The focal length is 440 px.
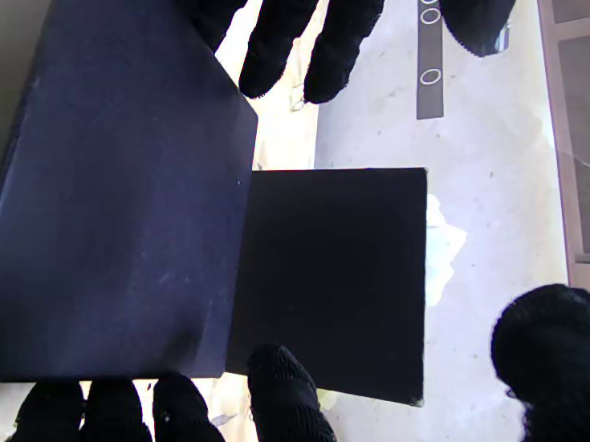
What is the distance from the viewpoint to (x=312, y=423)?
10.1 centimetres

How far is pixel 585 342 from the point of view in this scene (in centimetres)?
7.2

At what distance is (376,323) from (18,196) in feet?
0.75

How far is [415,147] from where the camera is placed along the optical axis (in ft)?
2.17

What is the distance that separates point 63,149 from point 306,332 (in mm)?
216

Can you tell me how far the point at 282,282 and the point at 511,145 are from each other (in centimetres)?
46.1

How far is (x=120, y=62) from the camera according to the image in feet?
0.36

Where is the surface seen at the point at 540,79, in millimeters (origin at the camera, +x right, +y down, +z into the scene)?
(328, -193, 642)

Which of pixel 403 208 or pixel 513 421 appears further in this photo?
pixel 513 421

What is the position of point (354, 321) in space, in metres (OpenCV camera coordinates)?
(0.035, 0.062, 0.277)

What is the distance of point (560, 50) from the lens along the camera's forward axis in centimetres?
65.2

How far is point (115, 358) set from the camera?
0.11 meters

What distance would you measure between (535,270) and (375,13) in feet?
1.53

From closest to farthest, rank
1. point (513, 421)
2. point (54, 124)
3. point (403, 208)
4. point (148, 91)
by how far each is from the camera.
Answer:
point (54, 124) < point (148, 91) < point (403, 208) < point (513, 421)

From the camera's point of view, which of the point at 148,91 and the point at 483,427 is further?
the point at 483,427

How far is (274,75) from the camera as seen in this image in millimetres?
205

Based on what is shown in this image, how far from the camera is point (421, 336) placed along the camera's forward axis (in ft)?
0.88

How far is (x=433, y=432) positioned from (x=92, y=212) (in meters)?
0.55

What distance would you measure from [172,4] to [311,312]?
0.20m

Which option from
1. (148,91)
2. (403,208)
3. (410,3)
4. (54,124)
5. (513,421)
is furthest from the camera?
(410,3)

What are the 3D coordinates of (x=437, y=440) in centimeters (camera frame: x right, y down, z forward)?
(16.6, 26.0, 54.3)

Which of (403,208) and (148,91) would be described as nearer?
(148,91)

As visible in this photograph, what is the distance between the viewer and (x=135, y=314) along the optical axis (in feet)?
0.39
